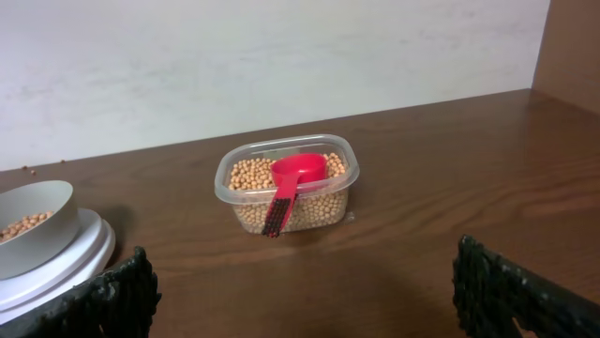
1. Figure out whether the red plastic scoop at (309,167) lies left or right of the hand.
right
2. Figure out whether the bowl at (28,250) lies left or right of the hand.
left
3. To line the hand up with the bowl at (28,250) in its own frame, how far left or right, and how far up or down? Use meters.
left 0.252 m and down 0.116 m
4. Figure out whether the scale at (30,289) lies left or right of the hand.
left
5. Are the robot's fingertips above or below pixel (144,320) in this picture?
above
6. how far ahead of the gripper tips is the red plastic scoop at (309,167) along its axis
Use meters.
0.251 m
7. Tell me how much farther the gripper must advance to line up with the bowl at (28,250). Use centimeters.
15.0 cm
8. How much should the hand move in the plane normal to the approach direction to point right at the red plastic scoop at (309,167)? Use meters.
right 0.013 m and down 0.076 m
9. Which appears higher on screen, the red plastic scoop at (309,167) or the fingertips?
the red plastic scoop at (309,167)
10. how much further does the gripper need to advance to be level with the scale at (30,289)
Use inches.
5.3 in
